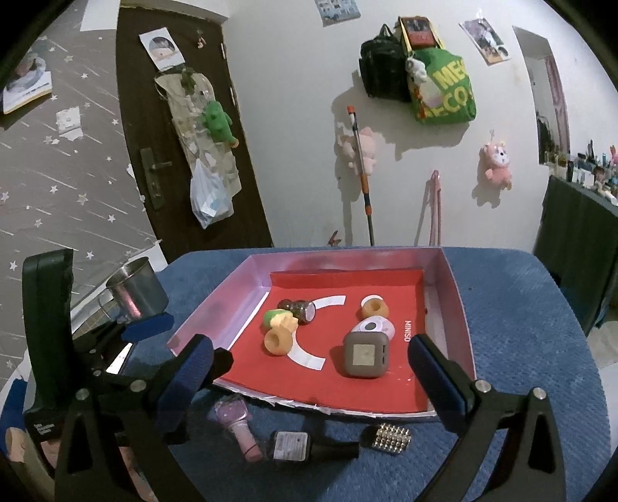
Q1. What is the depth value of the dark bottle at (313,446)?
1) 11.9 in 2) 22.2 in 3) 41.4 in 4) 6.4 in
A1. 4

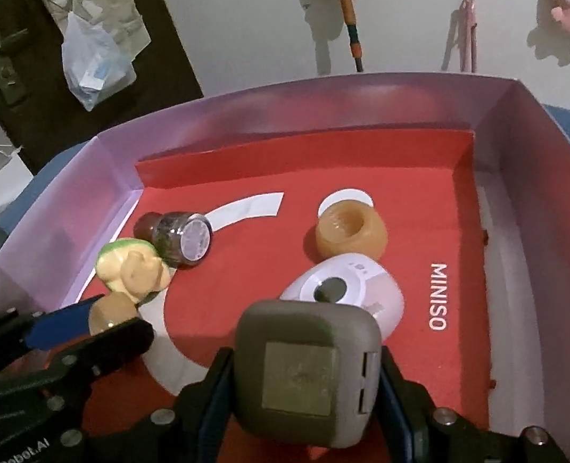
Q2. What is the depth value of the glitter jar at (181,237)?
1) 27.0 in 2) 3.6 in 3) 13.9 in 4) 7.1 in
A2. 4

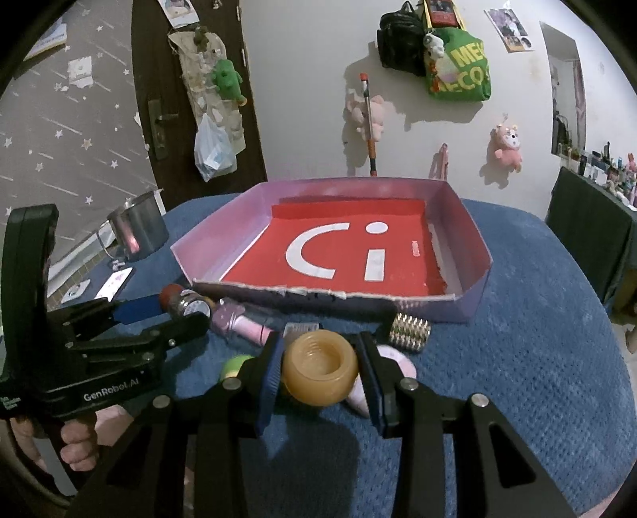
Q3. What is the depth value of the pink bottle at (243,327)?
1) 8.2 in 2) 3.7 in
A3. 1

